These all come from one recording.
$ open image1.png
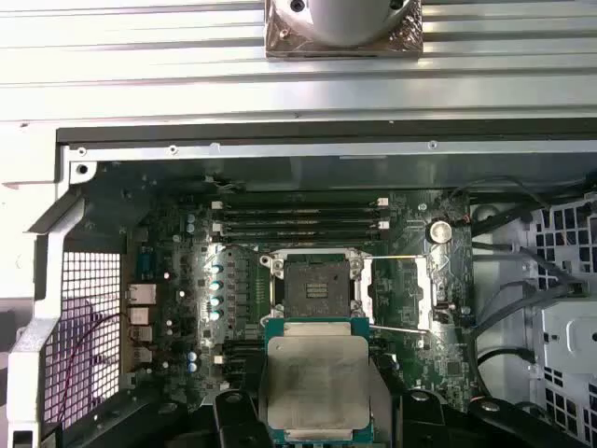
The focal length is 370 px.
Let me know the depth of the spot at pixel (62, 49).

14.8 inches

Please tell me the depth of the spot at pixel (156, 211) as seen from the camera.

13.6 inches

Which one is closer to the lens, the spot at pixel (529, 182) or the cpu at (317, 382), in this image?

The cpu at (317, 382)

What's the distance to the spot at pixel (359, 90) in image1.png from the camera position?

14.6 inches

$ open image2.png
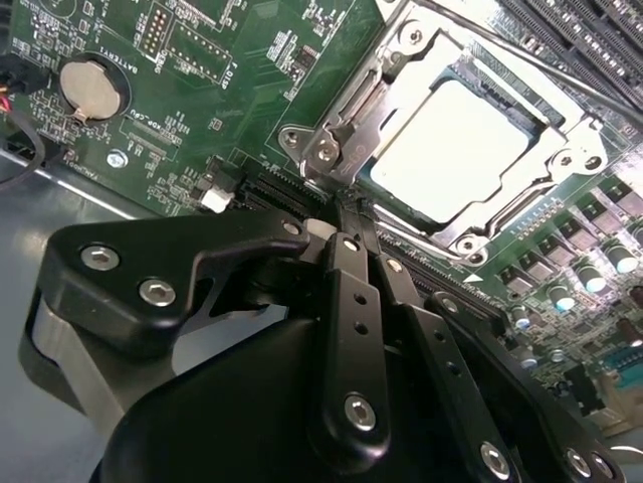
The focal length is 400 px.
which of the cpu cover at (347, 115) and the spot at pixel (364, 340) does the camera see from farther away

The cpu cover at (347, 115)

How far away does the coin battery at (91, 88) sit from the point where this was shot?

5.2 inches

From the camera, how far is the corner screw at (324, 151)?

5.6 inches

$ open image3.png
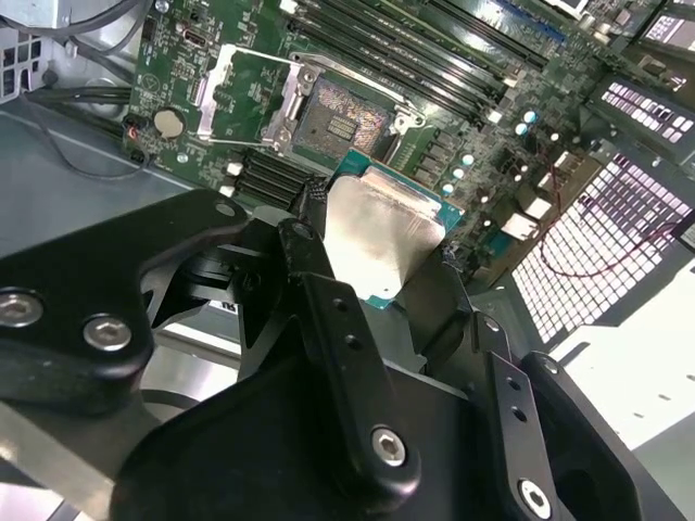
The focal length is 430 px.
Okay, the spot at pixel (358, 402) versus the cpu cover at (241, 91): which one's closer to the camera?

The spot at pixel (358, 402)

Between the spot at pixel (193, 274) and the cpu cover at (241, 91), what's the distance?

9.1 inches

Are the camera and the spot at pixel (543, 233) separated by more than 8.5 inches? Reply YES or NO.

YES

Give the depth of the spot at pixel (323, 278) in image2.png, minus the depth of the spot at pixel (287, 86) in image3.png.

-7.0 inches

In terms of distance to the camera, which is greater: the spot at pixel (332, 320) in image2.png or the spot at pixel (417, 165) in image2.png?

The spot at pixel (417, 165) in image2.png

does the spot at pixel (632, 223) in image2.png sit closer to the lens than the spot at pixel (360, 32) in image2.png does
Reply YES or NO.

NO

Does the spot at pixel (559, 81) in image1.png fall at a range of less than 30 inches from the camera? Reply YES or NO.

YES

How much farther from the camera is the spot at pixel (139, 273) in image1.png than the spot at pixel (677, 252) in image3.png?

4.6 inches

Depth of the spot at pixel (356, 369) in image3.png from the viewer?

2.8 inches

